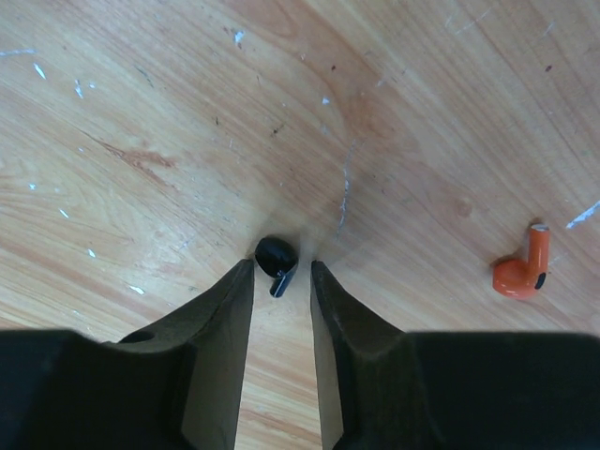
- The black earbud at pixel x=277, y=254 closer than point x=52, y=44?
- No
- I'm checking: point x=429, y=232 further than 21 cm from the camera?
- No
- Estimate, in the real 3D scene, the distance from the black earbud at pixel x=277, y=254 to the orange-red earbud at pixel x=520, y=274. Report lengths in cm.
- 9.4 cm
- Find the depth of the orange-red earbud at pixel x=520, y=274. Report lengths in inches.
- 5.5 in
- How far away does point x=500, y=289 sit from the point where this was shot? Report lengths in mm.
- 145 mm
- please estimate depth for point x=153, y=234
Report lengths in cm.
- 14.3 cm
